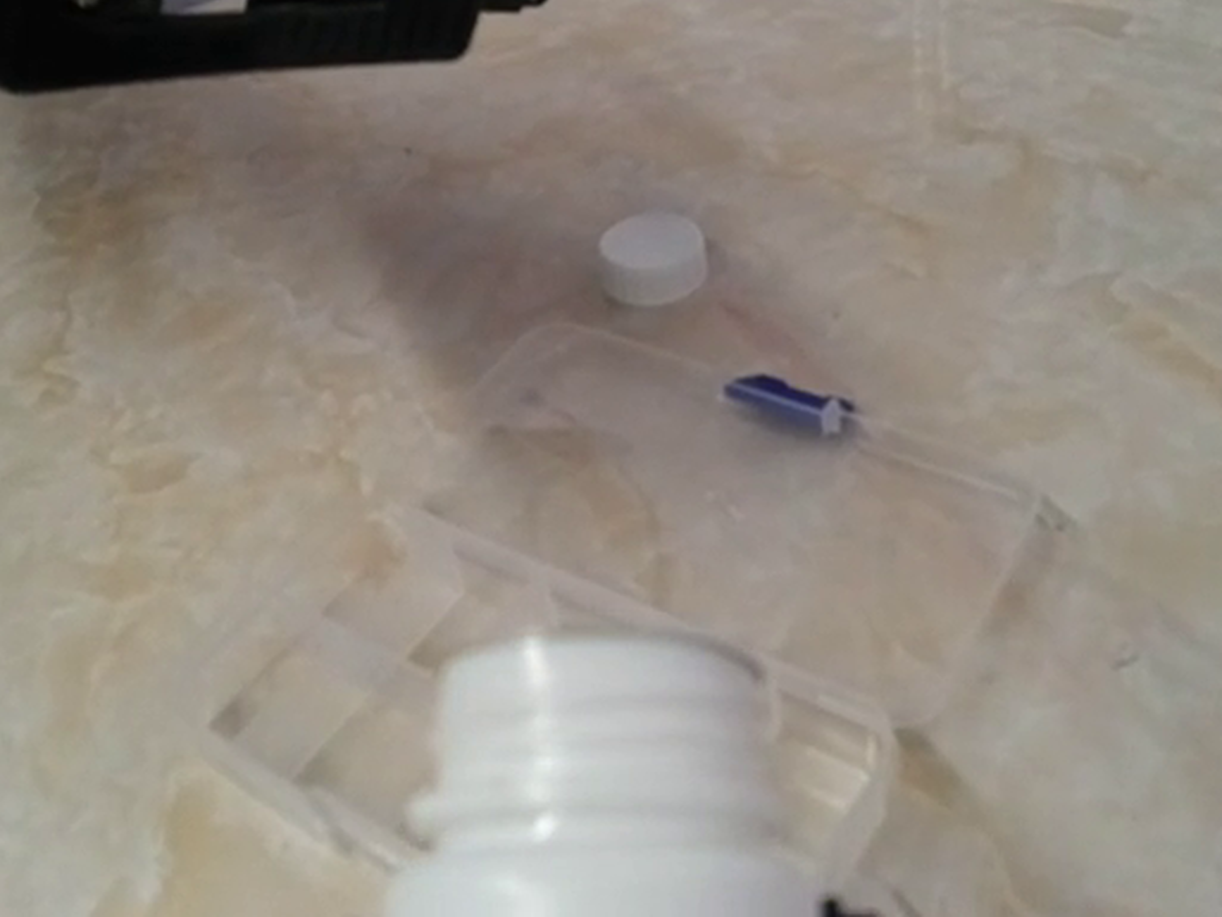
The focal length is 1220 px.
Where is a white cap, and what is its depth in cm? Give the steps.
Location: (651, 251)
Opposite edges: (601, 259), (706, 259)
Size in pixels = 706 - 601 = 105 px
Actual size ~ 2.8 cm
Depth = focal length * actual size / size in pixels = 1220 * 2.8 / 105 = 32.5 cm
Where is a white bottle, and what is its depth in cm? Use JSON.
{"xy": [603, 760], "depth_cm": 8.0}
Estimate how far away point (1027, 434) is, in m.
0.27
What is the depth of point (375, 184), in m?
0.41
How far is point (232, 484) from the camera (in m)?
0.29
